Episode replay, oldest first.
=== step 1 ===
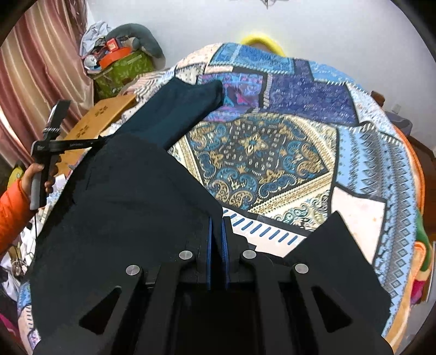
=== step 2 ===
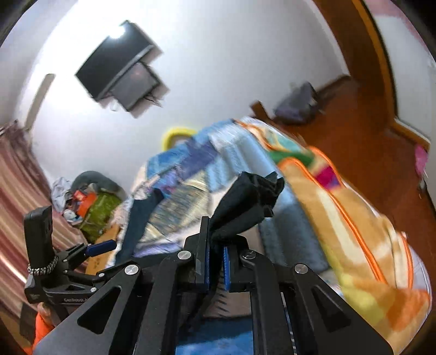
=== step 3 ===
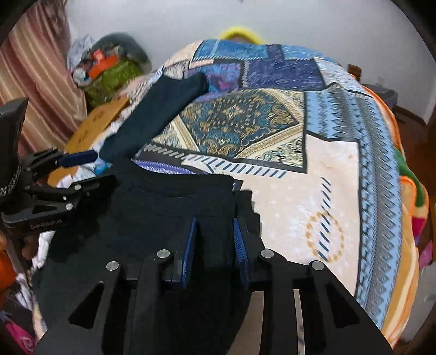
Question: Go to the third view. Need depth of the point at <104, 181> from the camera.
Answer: 15.2 cm

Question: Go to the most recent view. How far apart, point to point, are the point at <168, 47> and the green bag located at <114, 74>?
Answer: 52.2 cm

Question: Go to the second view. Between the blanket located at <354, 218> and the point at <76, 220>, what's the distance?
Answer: 207.9 cm

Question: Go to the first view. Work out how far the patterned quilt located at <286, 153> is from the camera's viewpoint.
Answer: 20.0 cm

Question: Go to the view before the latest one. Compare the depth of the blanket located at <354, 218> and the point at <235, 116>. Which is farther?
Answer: the point at <235, 116>

